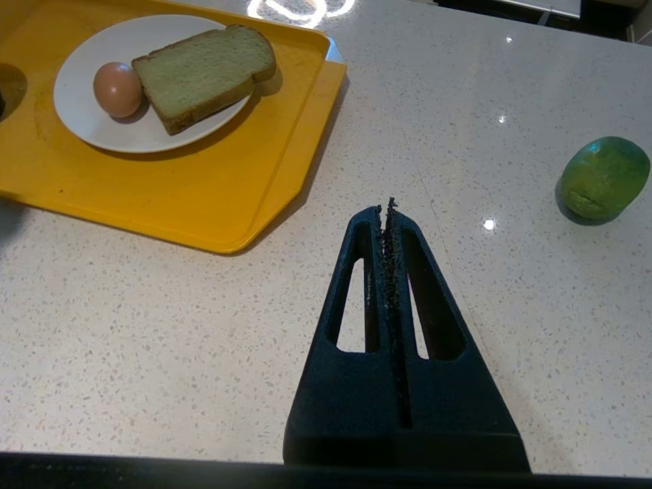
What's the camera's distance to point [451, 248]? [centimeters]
It's roughly 36.2 cm from the lens.
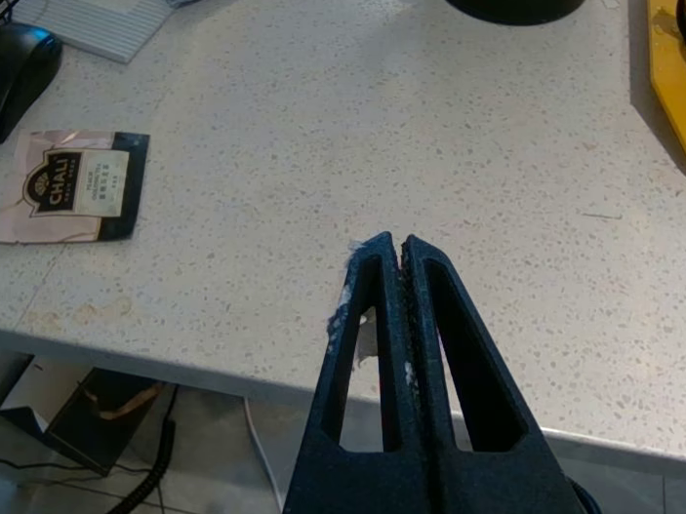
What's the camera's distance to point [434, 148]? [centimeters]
It's roughly 44.7 cm from the lens.
